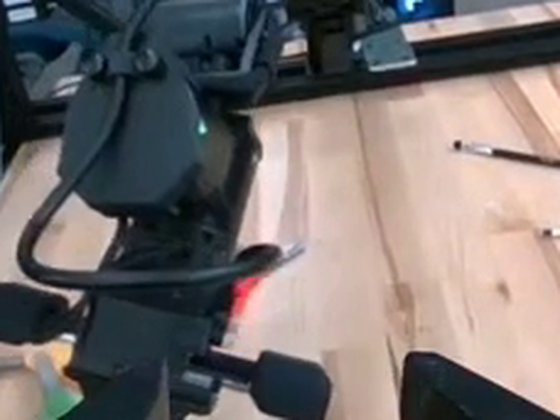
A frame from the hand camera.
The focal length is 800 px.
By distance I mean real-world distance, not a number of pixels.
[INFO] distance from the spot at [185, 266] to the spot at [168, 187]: 0.051 m
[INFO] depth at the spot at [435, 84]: 0.861 m
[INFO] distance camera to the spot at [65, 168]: 0.331 m
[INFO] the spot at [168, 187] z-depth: 0.327 m
